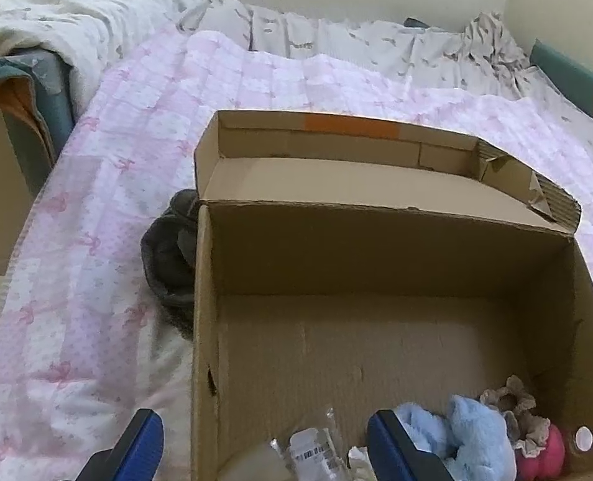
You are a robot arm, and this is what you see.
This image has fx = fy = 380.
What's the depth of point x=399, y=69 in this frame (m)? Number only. 0.941
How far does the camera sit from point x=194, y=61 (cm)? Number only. 65.5
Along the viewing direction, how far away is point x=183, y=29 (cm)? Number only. 78.2
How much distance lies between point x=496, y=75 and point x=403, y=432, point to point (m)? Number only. 1.501
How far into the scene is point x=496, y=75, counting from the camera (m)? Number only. 1.209
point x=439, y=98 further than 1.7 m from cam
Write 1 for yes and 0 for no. 0
